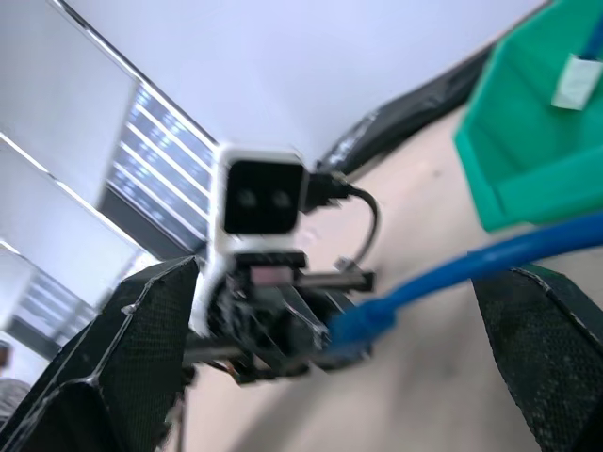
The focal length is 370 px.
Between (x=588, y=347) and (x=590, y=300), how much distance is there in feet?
0.040

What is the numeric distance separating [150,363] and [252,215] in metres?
0.121

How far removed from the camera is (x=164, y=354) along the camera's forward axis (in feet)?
0.252

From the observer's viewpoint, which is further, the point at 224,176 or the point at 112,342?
the point at 224,176

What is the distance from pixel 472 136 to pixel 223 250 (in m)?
0.156

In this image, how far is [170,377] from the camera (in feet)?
0.258

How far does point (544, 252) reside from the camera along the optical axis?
0.078m

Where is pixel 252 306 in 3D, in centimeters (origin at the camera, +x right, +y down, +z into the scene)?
(-1.9, 3.6, 16.4)

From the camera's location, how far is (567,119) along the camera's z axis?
0.235 metres

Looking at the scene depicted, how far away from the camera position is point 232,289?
0.178 meters

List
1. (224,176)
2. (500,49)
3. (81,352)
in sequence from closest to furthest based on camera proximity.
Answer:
1. (81,352)
2. (224,176)
3. (500,49)

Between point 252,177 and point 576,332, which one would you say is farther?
point 252,177

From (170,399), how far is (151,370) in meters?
0.013

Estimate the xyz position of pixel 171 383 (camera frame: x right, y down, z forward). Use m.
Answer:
(-0.027, 0.034, 0.078)

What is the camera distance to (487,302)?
0.295 feet

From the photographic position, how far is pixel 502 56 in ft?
0.827

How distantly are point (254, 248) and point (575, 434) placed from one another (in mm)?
148

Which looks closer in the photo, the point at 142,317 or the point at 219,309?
the point at 142,317

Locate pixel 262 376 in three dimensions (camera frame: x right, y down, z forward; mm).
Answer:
(-17, 75, 184)

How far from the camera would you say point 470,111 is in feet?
0.745

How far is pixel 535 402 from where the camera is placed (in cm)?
7.4

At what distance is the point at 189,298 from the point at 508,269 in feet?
0.249

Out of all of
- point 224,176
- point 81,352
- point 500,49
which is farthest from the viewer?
point 500,49
